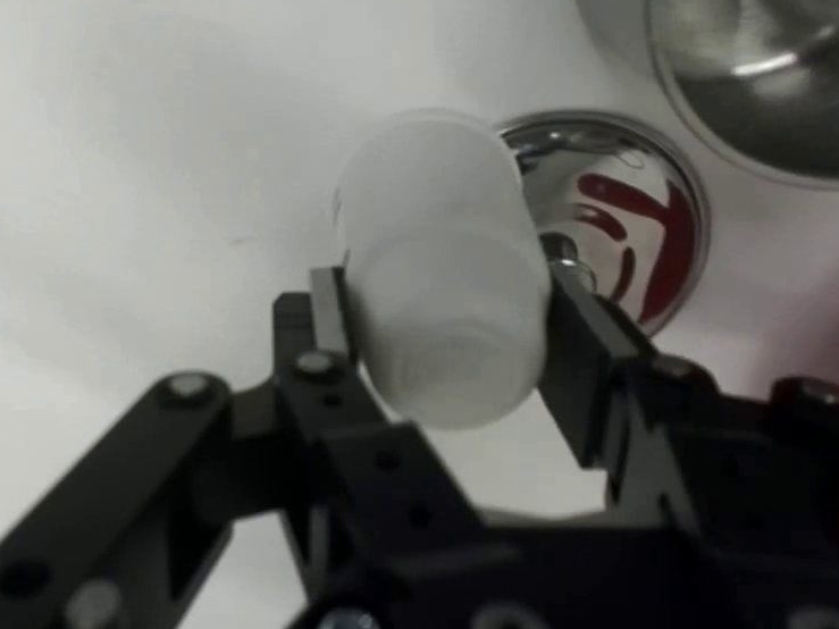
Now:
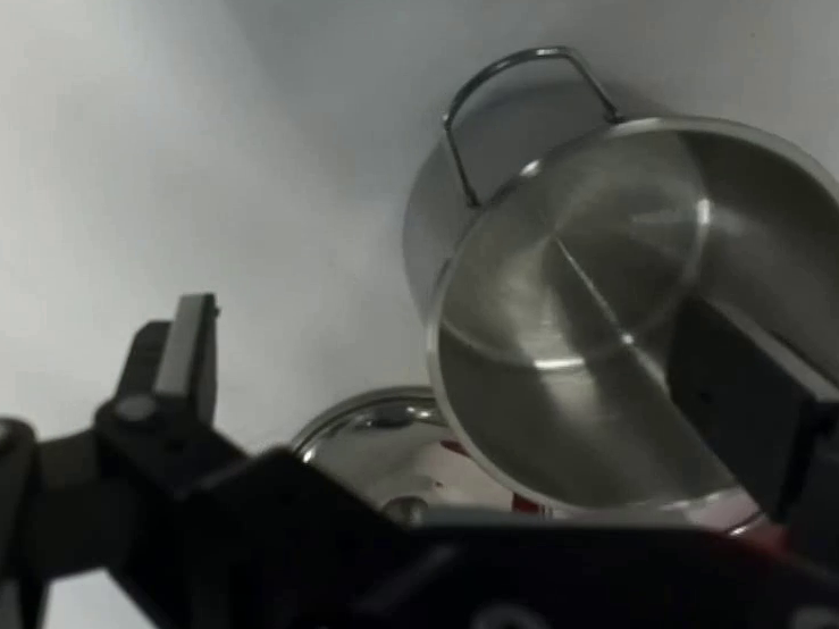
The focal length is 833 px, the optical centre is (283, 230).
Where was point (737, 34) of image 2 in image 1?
out of view
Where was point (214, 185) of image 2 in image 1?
out of view
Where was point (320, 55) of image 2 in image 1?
out of view
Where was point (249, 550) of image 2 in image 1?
on the gripper
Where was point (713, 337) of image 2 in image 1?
on the gripper
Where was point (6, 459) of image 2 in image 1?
on the gripper
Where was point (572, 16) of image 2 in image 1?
out of view
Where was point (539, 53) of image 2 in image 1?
out of view
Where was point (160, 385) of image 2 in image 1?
on the gripper
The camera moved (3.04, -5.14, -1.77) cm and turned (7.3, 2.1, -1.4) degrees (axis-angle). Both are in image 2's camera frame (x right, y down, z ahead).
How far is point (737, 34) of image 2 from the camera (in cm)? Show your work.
Match in image 1: out of view, so can't triangulate
Depth ≈ 22.2 cm
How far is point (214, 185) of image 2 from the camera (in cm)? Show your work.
Match in image 1: out of view, so can't triangulate
Depth ≈ 23.9 cm
